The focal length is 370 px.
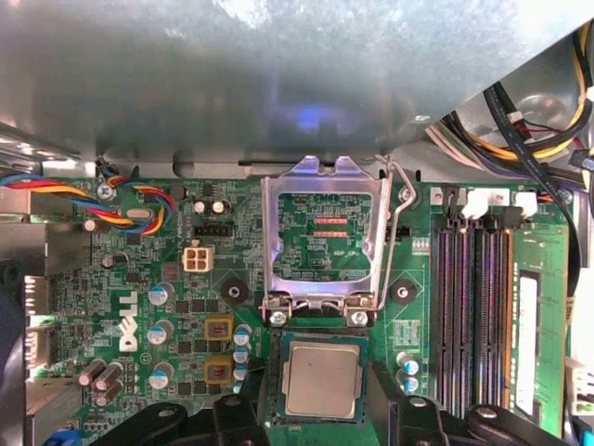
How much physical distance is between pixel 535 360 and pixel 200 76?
15.6cm

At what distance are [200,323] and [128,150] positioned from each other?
79mm

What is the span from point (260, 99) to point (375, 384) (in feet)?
0.350

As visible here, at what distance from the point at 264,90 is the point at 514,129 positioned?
0.126 m

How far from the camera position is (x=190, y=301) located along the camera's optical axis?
163 mm

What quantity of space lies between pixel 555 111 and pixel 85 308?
0.241m

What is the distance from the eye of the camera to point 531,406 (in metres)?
0.144

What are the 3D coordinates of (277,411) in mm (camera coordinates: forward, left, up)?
(160, 9, -80)

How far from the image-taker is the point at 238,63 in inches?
2.53

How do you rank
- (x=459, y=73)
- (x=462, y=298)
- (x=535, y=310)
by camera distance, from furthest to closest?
(x=462, y=298), (x=535, y=310), (x=459, y=73)

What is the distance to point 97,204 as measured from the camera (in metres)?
0.095

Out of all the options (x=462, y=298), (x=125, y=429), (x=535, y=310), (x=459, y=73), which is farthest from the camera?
(x=462, y=298)

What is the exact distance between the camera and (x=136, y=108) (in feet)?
0.297

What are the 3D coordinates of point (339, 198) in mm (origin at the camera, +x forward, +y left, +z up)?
(165, -19, 13)

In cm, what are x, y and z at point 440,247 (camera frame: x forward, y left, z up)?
(16.3, -6.4, -0.9)

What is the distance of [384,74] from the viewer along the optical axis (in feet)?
0.224

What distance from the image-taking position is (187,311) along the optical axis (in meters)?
0.162

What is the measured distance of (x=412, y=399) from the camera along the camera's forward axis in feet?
0.372

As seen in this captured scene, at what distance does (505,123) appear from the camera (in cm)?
15.3

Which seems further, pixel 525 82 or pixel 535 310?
pixel 525 82

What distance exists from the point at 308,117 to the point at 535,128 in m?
0.139

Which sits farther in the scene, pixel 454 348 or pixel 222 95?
pixel 454 348
